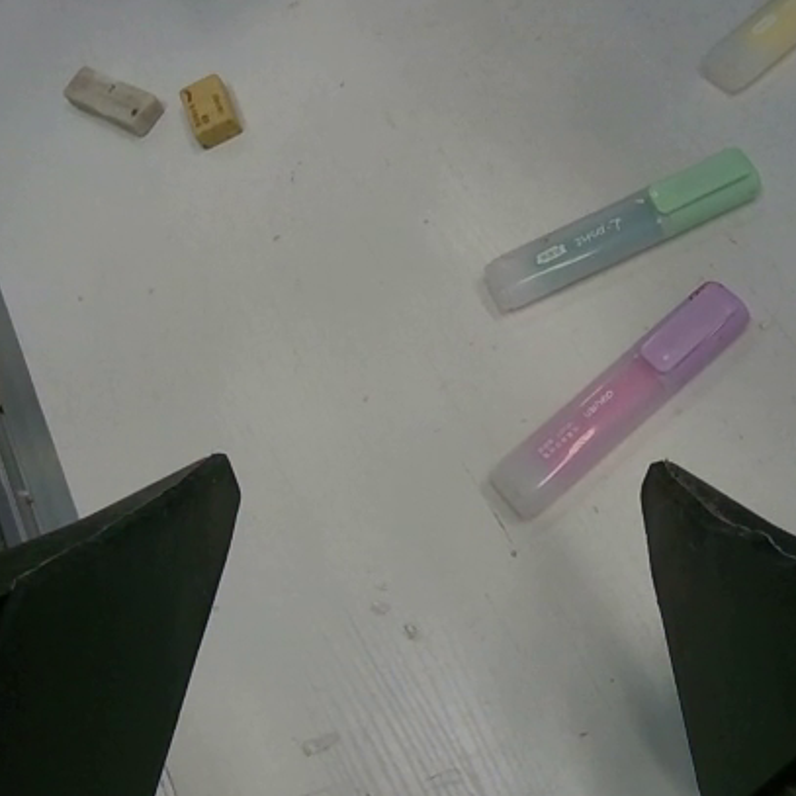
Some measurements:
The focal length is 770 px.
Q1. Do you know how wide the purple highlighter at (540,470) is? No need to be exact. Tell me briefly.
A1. About 0.02m, judging by the image.

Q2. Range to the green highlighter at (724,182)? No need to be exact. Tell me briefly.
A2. 0.31m from the camera.

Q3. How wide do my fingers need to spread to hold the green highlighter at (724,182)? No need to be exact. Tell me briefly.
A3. roughly 0.02m

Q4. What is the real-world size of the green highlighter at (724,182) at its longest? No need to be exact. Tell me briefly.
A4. Around 0.12m long.

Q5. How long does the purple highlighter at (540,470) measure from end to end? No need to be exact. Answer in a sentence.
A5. It comes to about 0.12m.

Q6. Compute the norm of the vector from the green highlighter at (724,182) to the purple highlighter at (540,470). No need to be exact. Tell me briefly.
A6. Close to 0.14m.

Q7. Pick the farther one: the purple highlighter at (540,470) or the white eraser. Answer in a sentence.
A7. It would be the white eraser.

